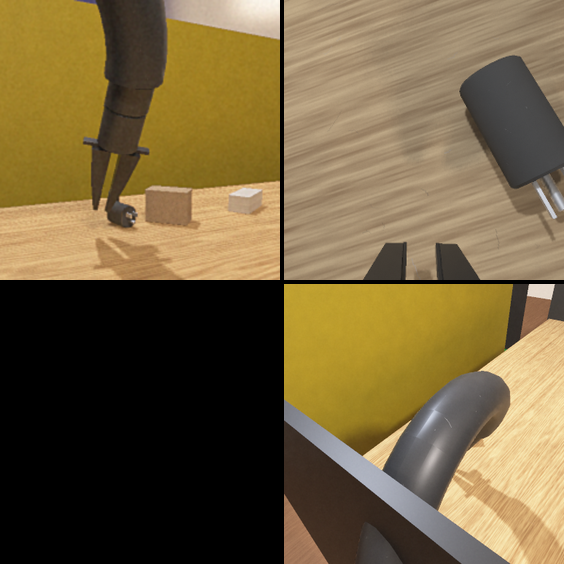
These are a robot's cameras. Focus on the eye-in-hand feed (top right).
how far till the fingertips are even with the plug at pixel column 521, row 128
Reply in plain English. Looking down the gripper's axis, the fingertips are behind the plug at pixel column 521, row 128 by 1.5 cm.
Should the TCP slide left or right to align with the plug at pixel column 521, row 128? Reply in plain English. The side of the gripper that the plug at pixel column 521, row 128 is on is the right.
